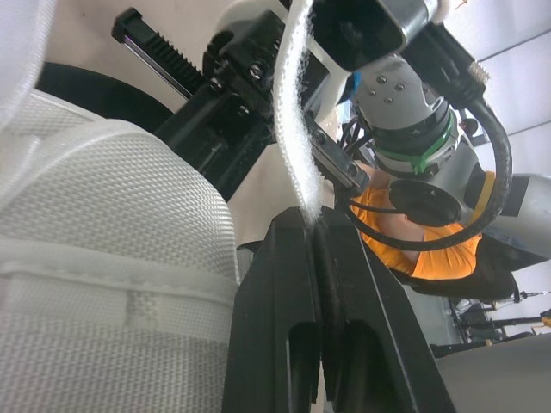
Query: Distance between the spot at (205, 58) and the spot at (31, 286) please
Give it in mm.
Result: My estimate is 99 millimetres.
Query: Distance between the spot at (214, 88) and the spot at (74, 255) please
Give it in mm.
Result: My estimate is 74 millimetres.
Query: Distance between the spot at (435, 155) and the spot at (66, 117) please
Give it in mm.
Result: My estimate is 238 millimetres.
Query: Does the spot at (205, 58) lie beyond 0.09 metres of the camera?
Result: yes
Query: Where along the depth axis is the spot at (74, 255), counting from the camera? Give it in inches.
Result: The depth is 2.7 inches.
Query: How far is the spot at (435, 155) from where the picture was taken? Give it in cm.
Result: Close to 25.1 centimetres.
